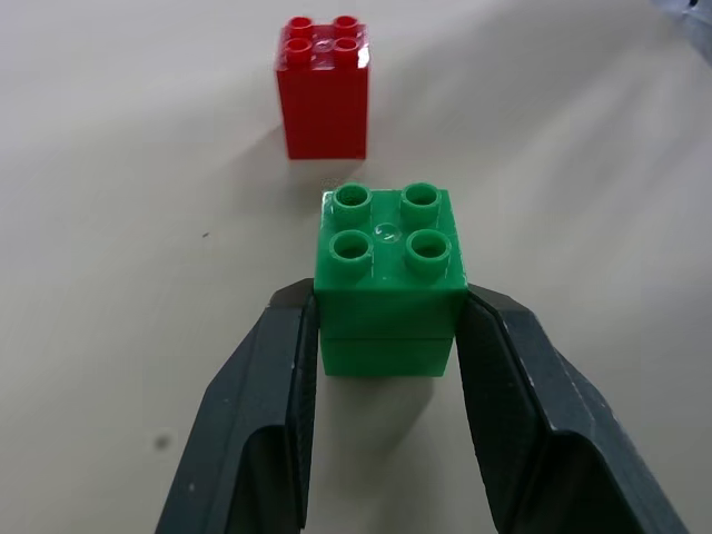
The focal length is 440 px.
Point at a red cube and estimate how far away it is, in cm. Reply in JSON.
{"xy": [323, 61], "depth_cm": 15.6}
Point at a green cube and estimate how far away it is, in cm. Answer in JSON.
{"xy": [389, 280], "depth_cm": 9.3}
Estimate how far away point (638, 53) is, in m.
0.230
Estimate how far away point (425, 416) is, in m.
0.107
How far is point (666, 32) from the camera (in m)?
0.243
